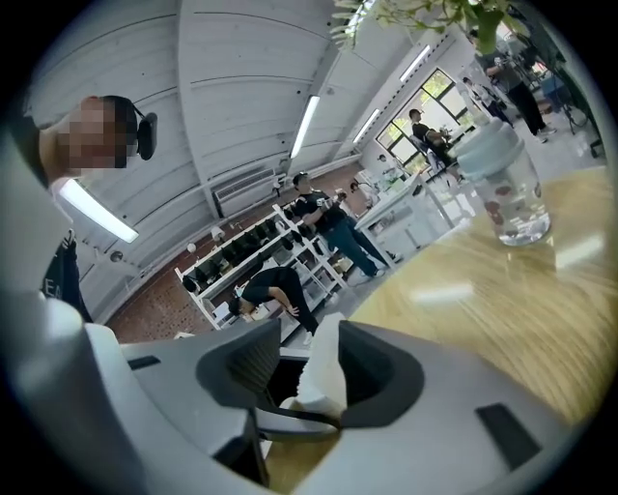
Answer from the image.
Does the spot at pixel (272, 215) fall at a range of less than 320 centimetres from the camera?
Yes
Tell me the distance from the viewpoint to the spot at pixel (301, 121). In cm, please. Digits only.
183.7
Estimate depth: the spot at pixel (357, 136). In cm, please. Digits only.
352.9
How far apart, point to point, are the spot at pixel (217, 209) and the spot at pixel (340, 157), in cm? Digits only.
418.5
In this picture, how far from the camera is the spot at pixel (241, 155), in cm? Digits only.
210.4
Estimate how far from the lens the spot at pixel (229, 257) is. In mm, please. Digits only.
2067
